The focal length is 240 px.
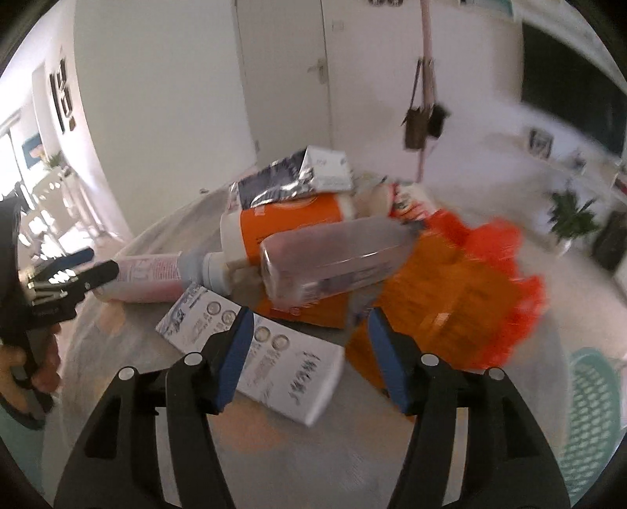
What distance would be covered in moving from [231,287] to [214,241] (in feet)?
0.269

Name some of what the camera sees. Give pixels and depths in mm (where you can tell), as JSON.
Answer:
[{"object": "orange bag", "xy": [470, 282], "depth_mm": 112}, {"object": "carton", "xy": [259, 352]}]

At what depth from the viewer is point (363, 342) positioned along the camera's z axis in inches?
5.79

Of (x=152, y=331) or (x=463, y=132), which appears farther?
(x=463, y=132)

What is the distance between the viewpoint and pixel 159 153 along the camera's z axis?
1262 mm

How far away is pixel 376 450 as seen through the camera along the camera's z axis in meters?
0.108

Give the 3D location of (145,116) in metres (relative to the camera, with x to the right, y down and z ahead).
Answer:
(-1.064, -0.875, 1.052)

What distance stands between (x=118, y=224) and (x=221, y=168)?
3.149 feet

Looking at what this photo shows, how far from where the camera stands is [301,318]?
0.177m

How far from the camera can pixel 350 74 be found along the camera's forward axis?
4.288 ft

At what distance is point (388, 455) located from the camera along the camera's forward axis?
104 mm

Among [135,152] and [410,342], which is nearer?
[410,342]

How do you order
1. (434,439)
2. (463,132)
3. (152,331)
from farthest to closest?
(463,132) > (152,331) > (434,439)

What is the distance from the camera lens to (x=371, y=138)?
62.19 inches

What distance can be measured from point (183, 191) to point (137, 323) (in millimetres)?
1668

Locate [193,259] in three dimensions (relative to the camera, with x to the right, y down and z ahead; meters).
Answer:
(-0.104, 0.004, 0.190)

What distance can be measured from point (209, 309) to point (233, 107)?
2089 millimetres

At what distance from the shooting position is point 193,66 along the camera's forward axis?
118.7 centimetres
